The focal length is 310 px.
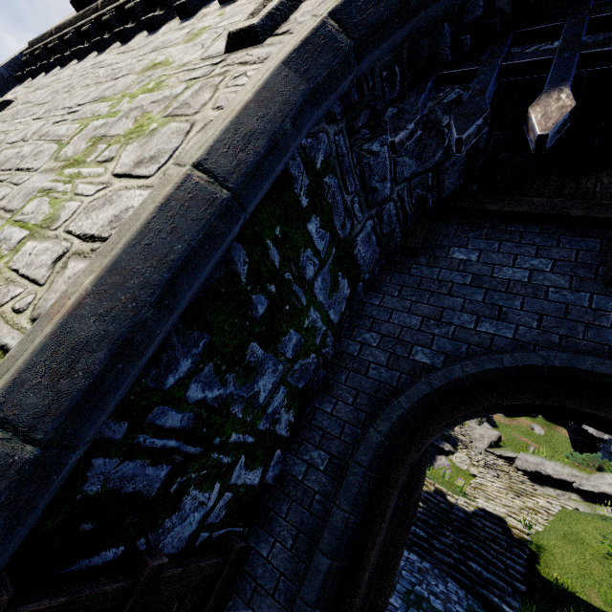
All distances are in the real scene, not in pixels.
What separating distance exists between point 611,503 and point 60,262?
77.0 feet

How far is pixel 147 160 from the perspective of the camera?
2.43 meters

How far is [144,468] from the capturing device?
6.05 feet

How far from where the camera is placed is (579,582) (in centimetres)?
966

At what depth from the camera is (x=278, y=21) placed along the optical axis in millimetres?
3008

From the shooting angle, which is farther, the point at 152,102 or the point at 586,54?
the point at 152,102

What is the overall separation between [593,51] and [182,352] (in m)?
3.53

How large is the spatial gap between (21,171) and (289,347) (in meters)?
4.03

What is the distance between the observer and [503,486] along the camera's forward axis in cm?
1588

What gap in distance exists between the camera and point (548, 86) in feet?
7.04

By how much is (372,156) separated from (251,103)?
5.37ft

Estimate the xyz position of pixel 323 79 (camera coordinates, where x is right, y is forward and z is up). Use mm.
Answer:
(114, 1975, 1459)

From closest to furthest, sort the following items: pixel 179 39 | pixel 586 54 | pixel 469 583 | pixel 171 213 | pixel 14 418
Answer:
pixel 14 418 → pixel 171 213 → pixel 586 54 → pixel 179 39 → pixel 469 583

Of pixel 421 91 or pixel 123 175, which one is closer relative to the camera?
pixel 123 175

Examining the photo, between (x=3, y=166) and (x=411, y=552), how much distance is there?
40.4ft

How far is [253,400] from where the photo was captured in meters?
2.61

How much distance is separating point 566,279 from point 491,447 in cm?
2307

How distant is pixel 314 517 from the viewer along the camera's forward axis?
2984 millimetres

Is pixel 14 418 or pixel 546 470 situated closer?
pixel 14 418

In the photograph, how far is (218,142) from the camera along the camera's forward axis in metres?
1.62

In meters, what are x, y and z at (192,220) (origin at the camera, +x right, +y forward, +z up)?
(-0.55, 1.50, 0.42)

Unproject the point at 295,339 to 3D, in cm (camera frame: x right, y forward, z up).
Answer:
(-11, 293, -33)

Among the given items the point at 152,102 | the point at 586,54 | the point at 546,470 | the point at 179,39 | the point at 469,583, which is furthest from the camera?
the point at 546,470
